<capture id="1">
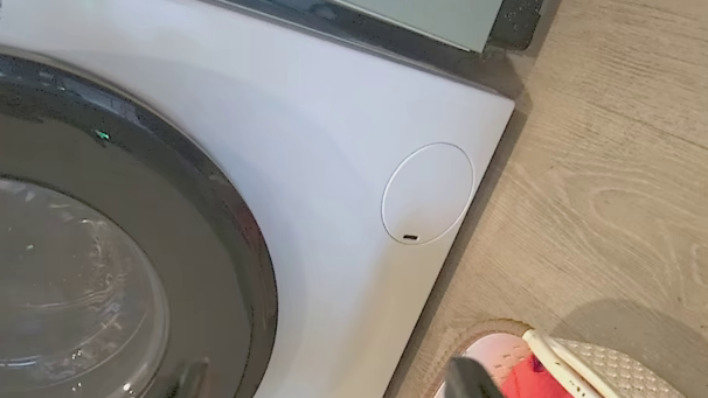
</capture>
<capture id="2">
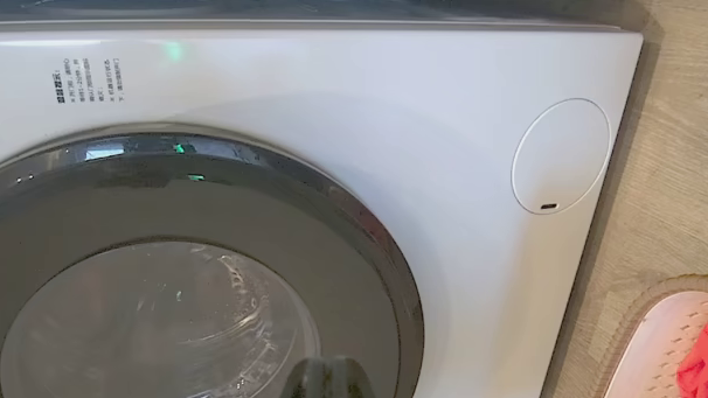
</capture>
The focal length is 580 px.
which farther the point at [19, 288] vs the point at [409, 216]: The point at [409, 216].
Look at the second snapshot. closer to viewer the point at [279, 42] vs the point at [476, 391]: The point at [279, 42].
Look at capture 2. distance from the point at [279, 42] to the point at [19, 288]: 28.4 centimeters.
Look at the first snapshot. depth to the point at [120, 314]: 53.9 centimeters.
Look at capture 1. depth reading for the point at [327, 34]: 52.1 centimeters.
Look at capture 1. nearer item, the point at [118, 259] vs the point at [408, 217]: The point at [118, 259].
